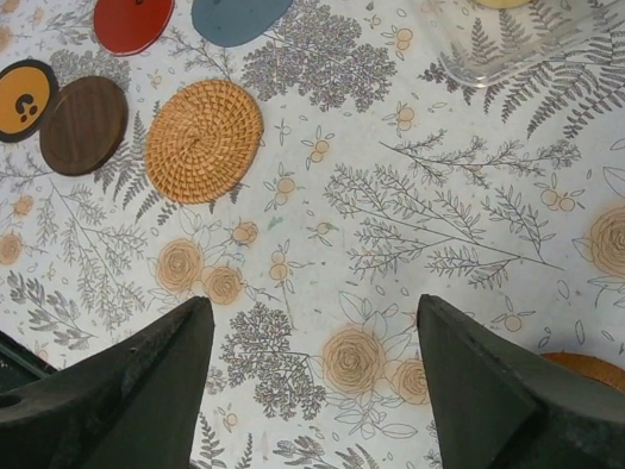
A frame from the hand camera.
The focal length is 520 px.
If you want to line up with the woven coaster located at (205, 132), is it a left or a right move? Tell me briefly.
Hmm, left.
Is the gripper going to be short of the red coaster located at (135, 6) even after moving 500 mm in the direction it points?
no
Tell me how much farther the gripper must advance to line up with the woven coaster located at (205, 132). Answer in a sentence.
It's 231 mm.
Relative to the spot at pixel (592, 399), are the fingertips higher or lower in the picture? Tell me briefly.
The fingertips are higher in the picture.
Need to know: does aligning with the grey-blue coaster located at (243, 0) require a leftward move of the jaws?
yes
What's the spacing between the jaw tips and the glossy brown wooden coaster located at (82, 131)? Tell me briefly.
Around 361 mm, I'd say.
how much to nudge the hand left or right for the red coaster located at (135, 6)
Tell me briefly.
158 mm left, roughly.
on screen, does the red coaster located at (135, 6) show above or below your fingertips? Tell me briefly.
In the picture, the red coaster located at (135, 6) is above the fingertips.
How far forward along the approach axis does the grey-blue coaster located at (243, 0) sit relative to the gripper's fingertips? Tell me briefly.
Around 330 mm to go.
